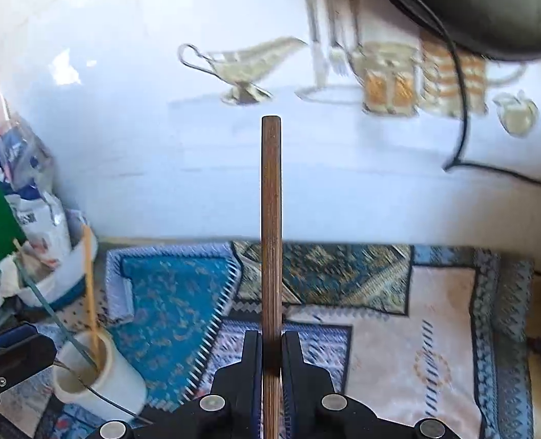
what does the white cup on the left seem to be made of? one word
Ceramic
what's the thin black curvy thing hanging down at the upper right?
a black cable
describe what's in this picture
A black gripper holds a thin brown stick upright over a patterned cloth, with a white cup holding sticks on the left and a white wall decorated with kitchenware pictures behind.
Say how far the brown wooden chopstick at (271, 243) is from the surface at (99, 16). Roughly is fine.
approximately 36 cm
